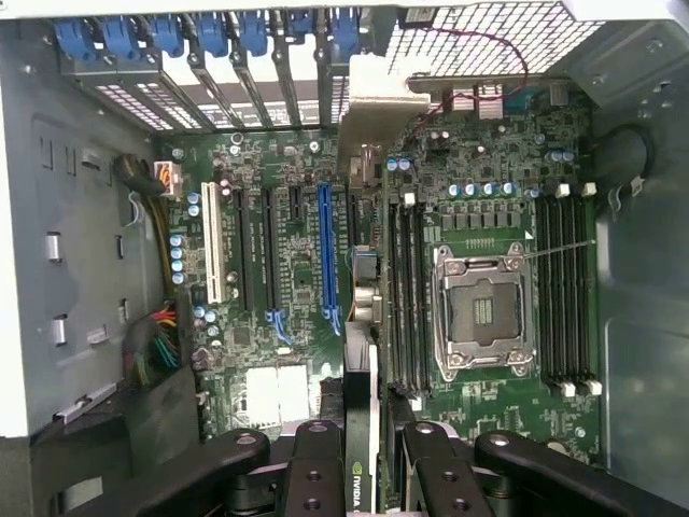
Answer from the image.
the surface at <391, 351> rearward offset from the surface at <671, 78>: 0.093 m.
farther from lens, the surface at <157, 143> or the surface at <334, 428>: The surface at <157, 143>.
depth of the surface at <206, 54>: 0.202 m.
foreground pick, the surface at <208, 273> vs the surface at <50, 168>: The surface at <50, 168>.
